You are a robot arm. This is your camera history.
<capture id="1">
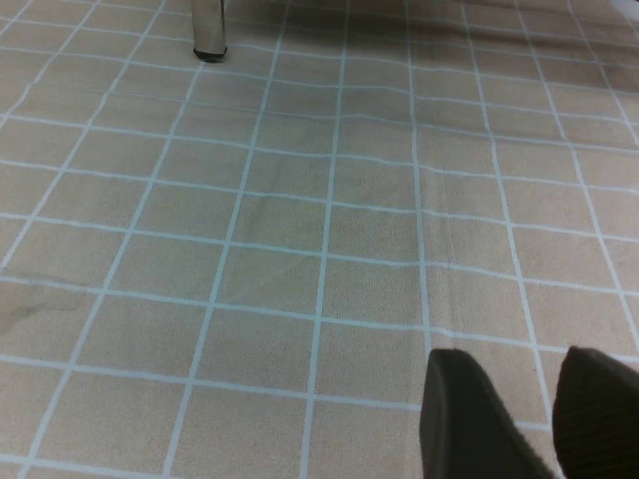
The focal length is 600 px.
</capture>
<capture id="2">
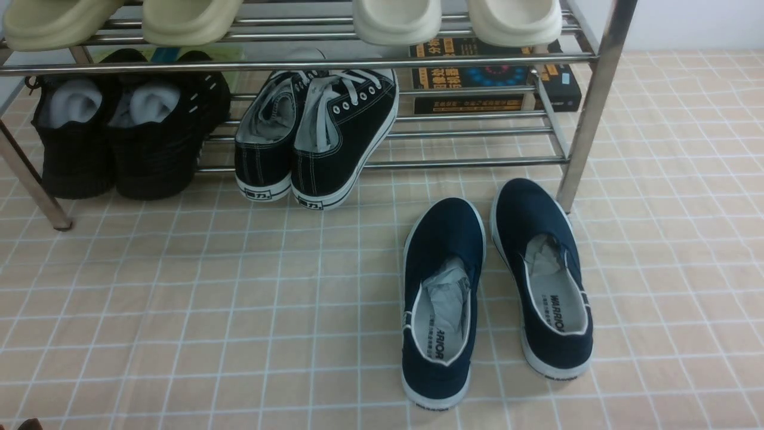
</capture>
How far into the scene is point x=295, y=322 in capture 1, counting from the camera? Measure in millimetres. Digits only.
274
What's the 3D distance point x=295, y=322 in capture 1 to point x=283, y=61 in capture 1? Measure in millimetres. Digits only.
240
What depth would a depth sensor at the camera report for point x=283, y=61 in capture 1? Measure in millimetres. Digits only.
443
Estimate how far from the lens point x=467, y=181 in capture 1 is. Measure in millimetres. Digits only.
363
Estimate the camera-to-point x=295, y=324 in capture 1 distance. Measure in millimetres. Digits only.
273
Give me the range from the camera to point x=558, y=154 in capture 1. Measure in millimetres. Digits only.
391
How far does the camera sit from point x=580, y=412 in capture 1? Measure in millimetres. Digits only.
109
